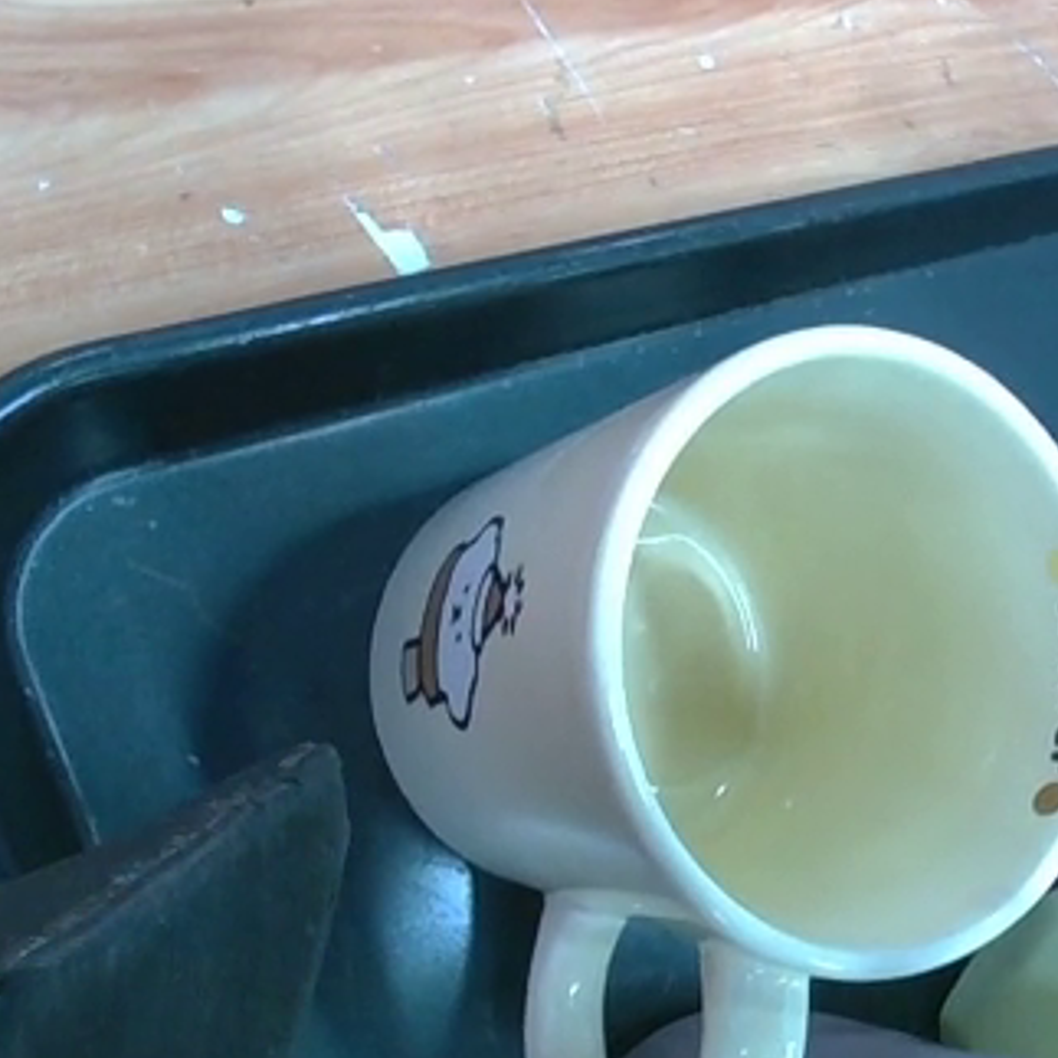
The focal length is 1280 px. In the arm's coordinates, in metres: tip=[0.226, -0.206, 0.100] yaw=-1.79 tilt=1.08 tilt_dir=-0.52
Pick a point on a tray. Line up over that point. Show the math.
Tray: pixel (142, 591)
Spot straight below the gripper: (469, 790)
Error right in the picture ≈ -0.057 m
Error up in the picture ≈ 0.029 m
Picture right, in the arm's axes = (cos(yaw), sin(yaw)) = (cos(-1.79), sin(-1.79)) = (-0.217, -0.976)
Picture up, in the arm's axes = (-sin(yaw), cos(yaw)) = (0.976, -0.217)
Move = error right · picture right + error up · picture up = -0.057 · (-0.217, -0.976) + 0.029 · (0.976, -0.217) = (0.041, 0.049) m
Goal = tip + move = (0.226, -0.206) + (0.041, 0.049) = (0.267, -0.157) m
Distance to move = √(0.041² + 0.049²) = 0.064 m
Lined up already (within 0.02 m)? 0.064 ≥ 0.02, so no
